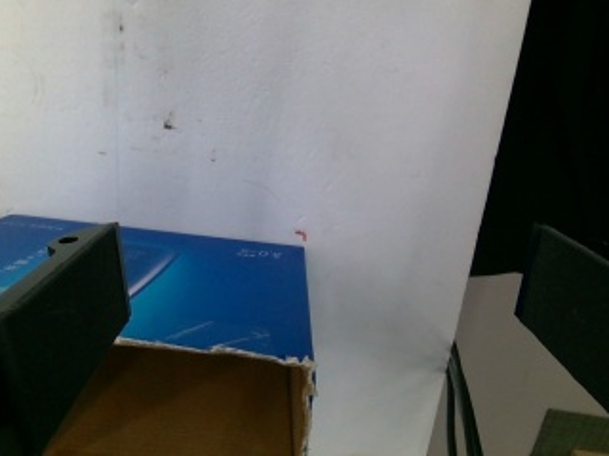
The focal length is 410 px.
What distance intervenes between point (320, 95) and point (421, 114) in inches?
3.12

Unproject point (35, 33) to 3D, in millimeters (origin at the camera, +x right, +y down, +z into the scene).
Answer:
(-199, -144, 293)

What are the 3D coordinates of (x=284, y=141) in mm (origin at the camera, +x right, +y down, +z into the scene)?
(-16, -68, 323)

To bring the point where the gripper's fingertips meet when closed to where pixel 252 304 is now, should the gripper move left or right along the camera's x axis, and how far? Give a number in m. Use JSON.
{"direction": "left", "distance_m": 0.034}

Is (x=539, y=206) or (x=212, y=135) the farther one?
(x=539, y=206)

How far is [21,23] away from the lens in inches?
11.47

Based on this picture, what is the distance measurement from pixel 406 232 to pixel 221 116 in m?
0.18

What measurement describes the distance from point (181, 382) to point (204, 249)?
10.0 cm

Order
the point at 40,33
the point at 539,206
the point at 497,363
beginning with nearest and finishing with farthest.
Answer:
the point at 40,33, the point at 539,206, the point at 497,363

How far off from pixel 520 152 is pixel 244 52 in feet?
0.90

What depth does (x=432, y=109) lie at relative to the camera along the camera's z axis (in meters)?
0.32

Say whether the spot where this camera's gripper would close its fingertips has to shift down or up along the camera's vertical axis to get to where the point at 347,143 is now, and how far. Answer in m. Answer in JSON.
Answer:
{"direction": "up", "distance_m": 0.074}

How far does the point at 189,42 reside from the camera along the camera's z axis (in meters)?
0.30

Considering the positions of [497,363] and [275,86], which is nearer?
[275,86]

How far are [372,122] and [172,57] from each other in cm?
15.8

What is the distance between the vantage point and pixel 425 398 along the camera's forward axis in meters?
0.40

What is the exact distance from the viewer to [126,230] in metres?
0.33

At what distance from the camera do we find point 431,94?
0.32m

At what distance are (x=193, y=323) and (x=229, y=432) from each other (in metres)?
0.11

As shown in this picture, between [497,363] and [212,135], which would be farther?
[497,363]

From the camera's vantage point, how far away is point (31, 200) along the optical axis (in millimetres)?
327

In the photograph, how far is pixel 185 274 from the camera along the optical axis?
259 millimetres

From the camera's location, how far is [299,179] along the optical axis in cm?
33.2

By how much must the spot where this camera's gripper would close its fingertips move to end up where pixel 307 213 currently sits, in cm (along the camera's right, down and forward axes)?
(-0.2, -1.9, 22.6)

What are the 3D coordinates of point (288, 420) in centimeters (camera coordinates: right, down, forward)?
(-1.1, 13.1, 28.0)

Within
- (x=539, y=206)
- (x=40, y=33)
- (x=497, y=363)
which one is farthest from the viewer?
(x=497, y=363)

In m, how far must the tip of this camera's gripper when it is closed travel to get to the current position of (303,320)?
0.12
